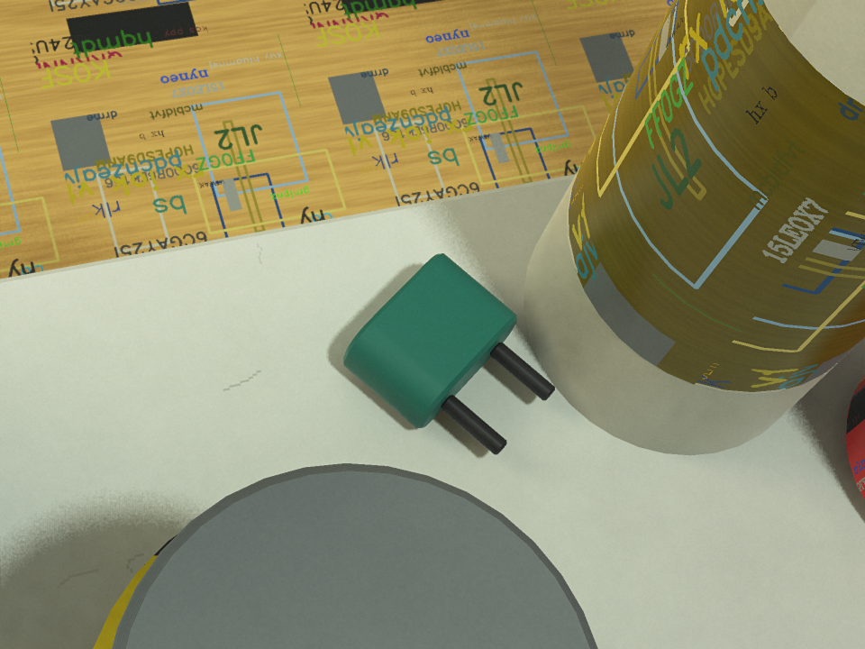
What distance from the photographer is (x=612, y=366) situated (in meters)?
0.40

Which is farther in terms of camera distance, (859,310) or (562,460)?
(562,460)

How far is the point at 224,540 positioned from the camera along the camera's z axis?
0.26 m

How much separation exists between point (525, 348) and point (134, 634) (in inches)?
7.44

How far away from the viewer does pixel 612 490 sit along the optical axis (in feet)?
1.36

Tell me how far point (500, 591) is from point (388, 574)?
0.02 m

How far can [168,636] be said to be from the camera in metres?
0.25

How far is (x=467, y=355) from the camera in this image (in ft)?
1.31

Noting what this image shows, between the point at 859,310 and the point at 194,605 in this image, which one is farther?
the point at 859,310

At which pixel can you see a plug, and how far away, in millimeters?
(439, 348), 399 millimeters

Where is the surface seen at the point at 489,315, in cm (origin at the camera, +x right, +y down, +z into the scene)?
(1.3, -0.2, 40.5)

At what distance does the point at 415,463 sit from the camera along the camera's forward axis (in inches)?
16.02

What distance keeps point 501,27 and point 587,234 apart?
2.992 feet

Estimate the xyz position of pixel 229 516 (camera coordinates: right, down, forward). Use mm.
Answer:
(-31, 29, 264)

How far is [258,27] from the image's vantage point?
122.8 cm

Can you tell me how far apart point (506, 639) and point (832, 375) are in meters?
0.20

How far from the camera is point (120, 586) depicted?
1.248ft

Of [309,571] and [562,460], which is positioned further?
[562,460]
